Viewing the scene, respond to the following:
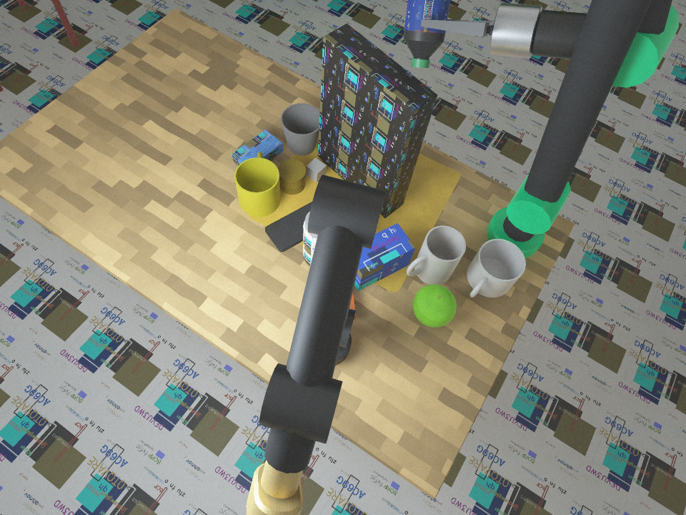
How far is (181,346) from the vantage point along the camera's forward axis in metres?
1.69

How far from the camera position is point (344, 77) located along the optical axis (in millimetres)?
904

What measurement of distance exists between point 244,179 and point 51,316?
1.05m

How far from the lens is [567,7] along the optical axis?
267.0 cm

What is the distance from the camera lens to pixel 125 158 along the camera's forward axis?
1.12 m

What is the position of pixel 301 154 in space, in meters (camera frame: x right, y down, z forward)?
(-0.094, -0.233, 1.156)

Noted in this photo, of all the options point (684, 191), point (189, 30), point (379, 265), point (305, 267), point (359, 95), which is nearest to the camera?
point (359, 95)

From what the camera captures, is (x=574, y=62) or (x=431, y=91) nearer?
(x=574, y=62)

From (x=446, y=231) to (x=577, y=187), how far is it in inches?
54.63

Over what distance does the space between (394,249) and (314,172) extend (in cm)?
26.3

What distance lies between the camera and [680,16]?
2.71 m

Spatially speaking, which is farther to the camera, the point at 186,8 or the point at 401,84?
the point at 186,8

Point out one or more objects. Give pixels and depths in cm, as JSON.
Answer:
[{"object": "mug", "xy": [258, 181], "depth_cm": 111.1}]

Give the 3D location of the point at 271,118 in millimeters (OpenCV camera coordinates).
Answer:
(-167, -327, 1207)

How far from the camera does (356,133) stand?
983 mm

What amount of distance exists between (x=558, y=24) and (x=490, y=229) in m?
0.44

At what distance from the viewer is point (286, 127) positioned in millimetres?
1138

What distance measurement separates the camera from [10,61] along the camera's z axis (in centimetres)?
221.8
